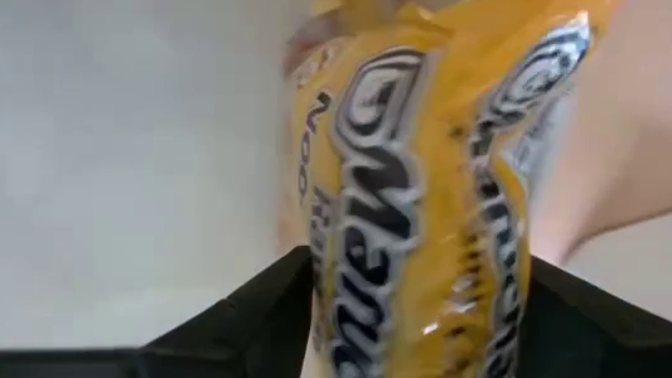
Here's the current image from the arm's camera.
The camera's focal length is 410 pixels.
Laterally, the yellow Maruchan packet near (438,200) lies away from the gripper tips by 0.3 cm to the right.
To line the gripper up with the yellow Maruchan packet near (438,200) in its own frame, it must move 3.1 cm up.
